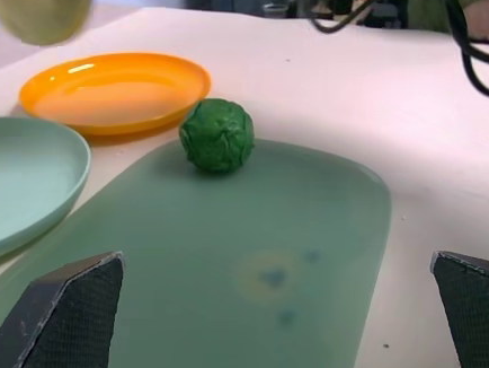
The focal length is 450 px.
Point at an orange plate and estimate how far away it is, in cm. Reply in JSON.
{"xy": [114, 94], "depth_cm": 47.8}
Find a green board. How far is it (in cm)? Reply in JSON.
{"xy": [251, 265], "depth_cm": 27.0}
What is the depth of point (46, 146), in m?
0.371
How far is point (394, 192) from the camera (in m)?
0.333
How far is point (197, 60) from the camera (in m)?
0.574
